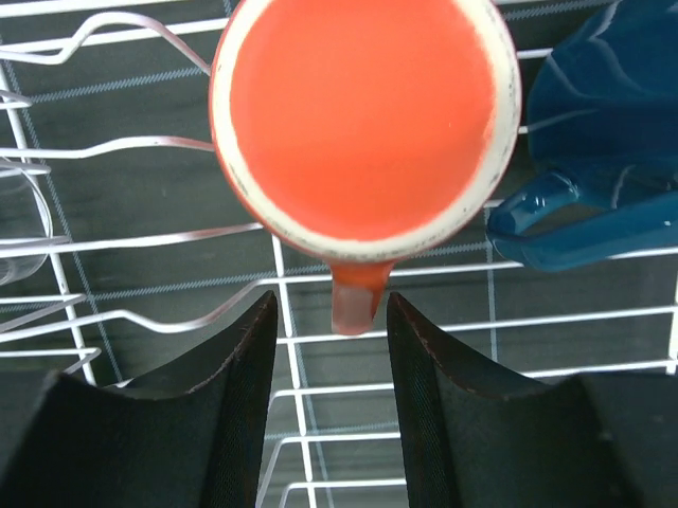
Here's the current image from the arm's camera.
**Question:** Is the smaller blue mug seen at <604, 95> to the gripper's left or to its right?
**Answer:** Right.

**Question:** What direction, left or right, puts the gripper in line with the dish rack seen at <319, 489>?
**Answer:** Left.

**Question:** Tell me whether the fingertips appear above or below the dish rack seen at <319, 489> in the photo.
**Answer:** Above.

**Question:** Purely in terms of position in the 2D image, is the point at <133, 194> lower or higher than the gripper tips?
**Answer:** Higher.

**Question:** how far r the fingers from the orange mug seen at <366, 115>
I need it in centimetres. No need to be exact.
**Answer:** ~8 centimetres.

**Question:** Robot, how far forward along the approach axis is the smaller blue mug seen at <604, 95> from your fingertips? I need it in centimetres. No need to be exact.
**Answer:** ~4 centimetres.

